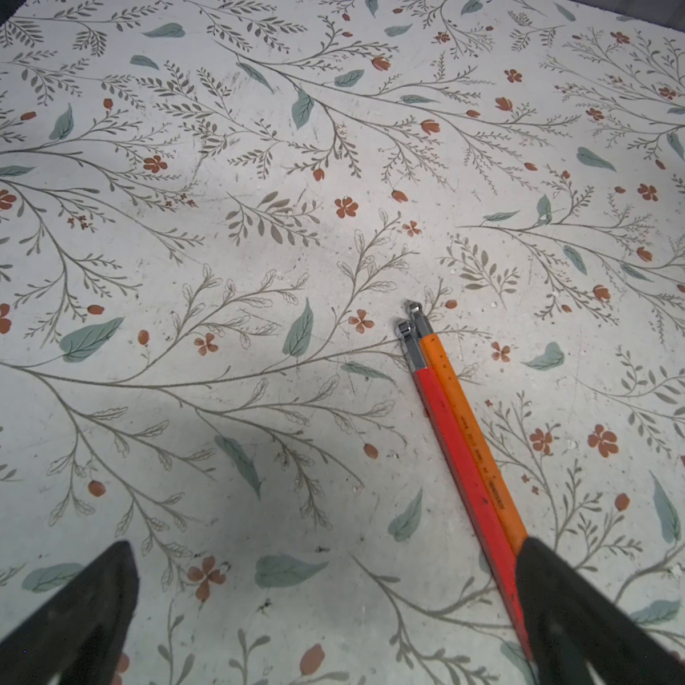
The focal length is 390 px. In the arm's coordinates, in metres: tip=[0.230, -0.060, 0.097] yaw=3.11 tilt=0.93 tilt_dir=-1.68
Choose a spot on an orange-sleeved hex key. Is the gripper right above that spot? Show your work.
Orange-sleeved hex key: pixel (436, 358)
Going straight down, the gripper lands at: (301, 557)
Offset right in the image ≈ 0.071 m
Offset up in the image ≈ 0.088 m
Image right, in the arm's axes = (cos(yaw), sin(yaw)) = (cos(3.11), sin(3.11)) = (-1.000, 0.032)
Image up, in the arm's axes = (-sin(yaw), cos(yaw)) = (-0.032, -1.000)
Move = offset right × image right + offset up × image up = 0.071 × (-1.000, 0.032) + 0.088 × (-0.032, -1.000) = (-0.074, -0.086) m
New position = tip + move = (0.230, -0.060) + (-0.074, -0.086) = (0.156, -0.146) m
Length of the move = √((-0.074)² + (-0.086)²) = 0.113 m
Lined up (within 0.02 m)? 0.113 ≥ 0.02, so no
